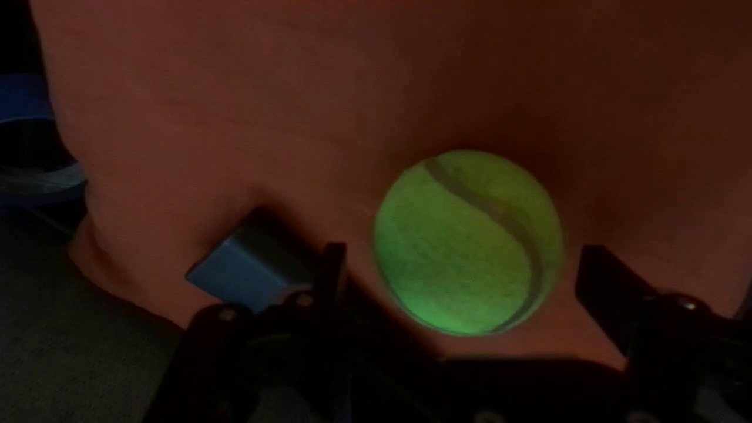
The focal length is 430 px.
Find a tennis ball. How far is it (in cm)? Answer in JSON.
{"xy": [468, 239], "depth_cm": 12.1}
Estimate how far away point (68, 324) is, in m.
0.296
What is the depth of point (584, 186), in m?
0.154
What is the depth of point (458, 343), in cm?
19.4
